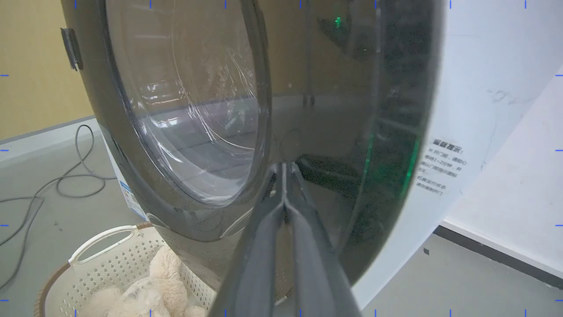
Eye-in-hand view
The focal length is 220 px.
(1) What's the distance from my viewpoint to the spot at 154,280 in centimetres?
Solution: 41
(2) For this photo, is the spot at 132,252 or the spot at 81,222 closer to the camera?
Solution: spot at 132,252
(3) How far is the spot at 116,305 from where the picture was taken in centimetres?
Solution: 37
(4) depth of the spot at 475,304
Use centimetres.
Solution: 57
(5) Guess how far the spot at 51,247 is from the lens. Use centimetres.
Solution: 52
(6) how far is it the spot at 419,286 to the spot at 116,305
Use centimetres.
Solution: 72
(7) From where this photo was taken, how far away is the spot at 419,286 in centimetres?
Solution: 59
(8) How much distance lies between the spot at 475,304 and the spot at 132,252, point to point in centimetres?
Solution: 89
